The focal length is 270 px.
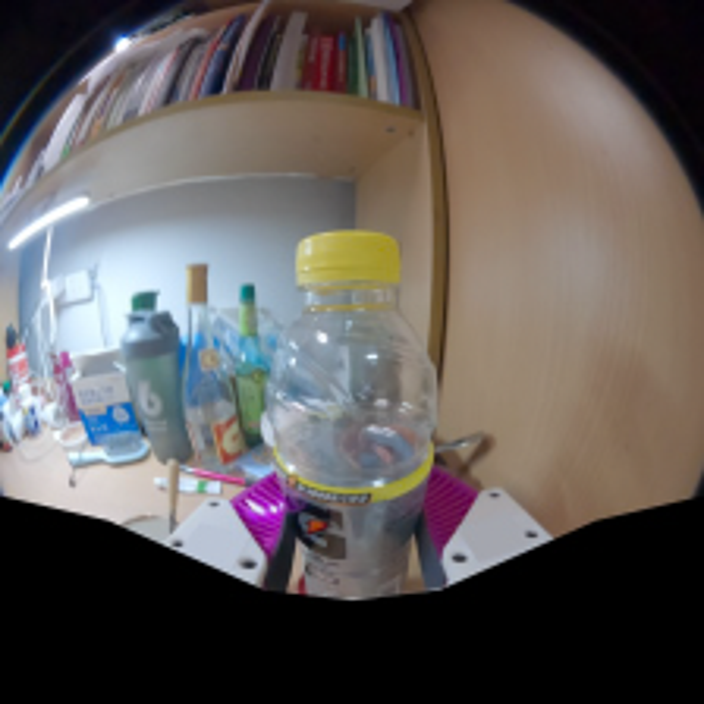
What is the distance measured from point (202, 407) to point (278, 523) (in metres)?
0.291

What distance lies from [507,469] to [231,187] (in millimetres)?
700

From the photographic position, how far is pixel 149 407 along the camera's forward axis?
0.954 ft

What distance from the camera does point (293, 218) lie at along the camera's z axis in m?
0.561

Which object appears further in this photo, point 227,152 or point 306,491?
point 227,152

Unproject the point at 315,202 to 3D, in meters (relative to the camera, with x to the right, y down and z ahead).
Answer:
(-0.087, -0.341, 0.565)

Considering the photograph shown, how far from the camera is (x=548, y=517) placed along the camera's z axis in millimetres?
150

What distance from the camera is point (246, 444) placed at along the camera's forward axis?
38.3 centimetres

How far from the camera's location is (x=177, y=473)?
0.596ft

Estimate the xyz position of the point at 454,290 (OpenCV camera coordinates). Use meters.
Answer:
(0.107, -0.064, 0.275)

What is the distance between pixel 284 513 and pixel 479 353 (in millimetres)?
224

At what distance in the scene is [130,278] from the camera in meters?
0.468

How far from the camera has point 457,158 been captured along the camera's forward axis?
228mm

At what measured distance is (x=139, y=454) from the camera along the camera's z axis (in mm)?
309

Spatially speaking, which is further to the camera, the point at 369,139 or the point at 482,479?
the point at 369,139

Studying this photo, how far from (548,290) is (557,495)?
0.162m

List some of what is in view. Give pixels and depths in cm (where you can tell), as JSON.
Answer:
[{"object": "pale wooden panel", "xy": [567, 284], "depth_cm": 14.6}, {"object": "clear plastic bottle", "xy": [350, 425]}]

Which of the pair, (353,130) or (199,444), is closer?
(353,130)
